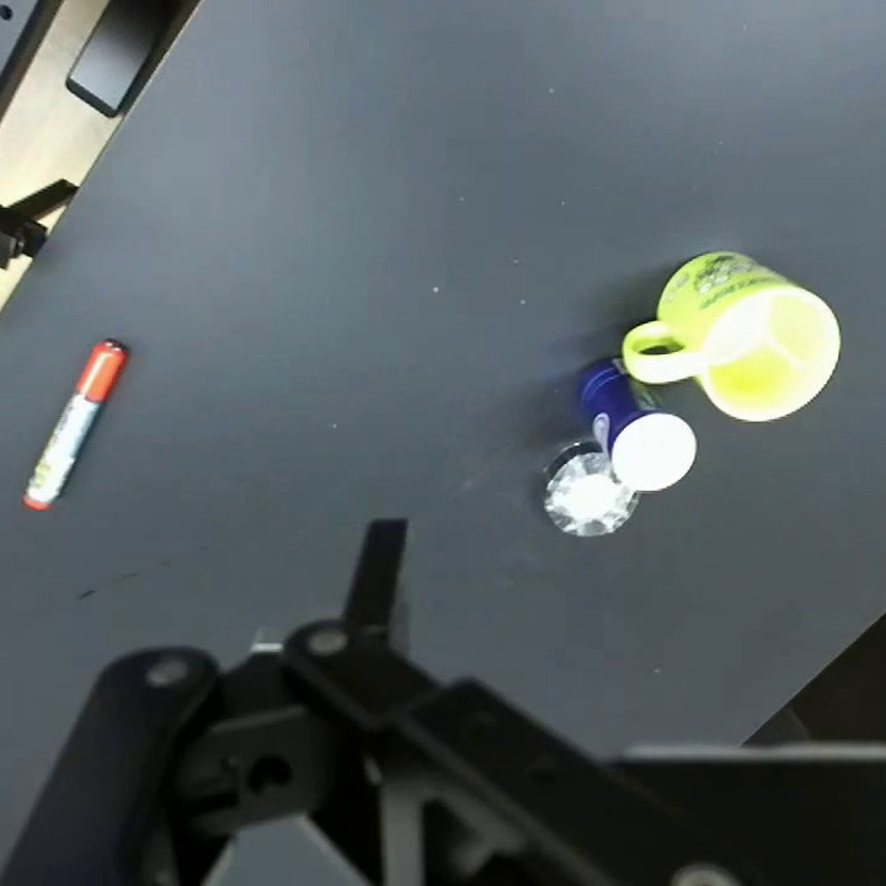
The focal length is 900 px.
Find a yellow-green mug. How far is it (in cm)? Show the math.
Location: (746, 334)
Edges: (659, 305), (832, 373)
Size in pixels = sqrt((832 - 659)^2 + (373 - 305)^2) = 186 px
Physical size: about 12.0 cm
Distance = focal length * physical size / size in pixels = 900 * 12.0 / 186 = 58.1 cm
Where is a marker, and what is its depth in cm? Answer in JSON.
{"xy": [57, 459], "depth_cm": 60.1}
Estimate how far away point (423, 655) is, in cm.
73.8
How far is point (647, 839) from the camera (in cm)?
7.4
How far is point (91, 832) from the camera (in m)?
0.08
